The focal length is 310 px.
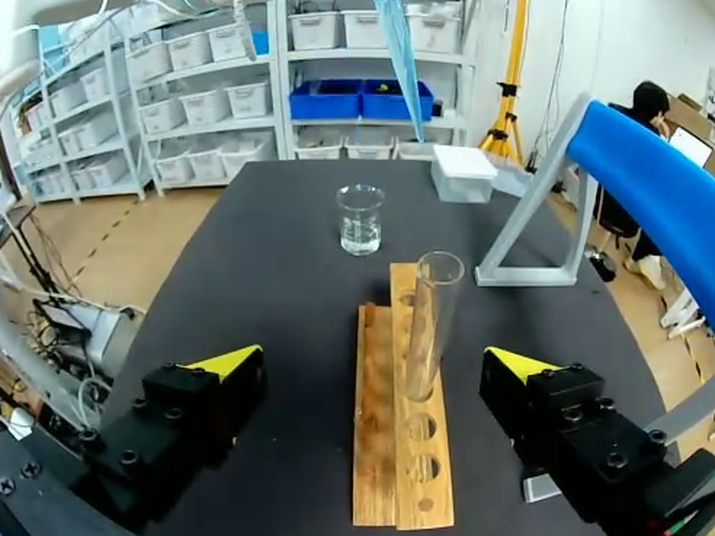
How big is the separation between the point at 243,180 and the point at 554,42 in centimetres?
246.1

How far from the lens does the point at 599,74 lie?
1585 mm

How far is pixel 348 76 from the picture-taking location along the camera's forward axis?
1.972 metres

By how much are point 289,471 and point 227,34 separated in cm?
206.2

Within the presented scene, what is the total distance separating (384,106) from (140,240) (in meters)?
1.813

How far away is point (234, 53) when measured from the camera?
1.445 metres

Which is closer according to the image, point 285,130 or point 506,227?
point 506,227

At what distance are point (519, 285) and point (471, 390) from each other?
7.10 inches

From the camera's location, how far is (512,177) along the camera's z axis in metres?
0.565

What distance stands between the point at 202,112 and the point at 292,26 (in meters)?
0.829

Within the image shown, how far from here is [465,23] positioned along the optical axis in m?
1.473

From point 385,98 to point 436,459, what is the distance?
5.644 ft

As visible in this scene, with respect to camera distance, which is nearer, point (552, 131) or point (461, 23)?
point (461, 23)

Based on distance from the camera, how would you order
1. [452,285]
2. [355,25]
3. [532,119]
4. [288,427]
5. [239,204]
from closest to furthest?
[452,285] → [288,427] → [239,204] → [355,25] → [532,119]

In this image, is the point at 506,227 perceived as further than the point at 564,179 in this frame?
No

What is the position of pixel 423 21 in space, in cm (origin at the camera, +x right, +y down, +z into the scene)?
(33.8, -131.7, 122.3)

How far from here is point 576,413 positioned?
60 millimetres

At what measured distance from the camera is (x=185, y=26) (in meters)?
1.533

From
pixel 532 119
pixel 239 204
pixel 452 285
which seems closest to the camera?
pixel 452 285

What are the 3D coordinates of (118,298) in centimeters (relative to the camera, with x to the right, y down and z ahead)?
(-136.3, 20.5, 135.1)

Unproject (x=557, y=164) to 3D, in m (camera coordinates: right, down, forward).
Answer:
(0.212, -0.107, 0.263)

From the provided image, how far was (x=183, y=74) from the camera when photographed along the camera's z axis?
1461 millimetres

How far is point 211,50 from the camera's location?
4.848ft
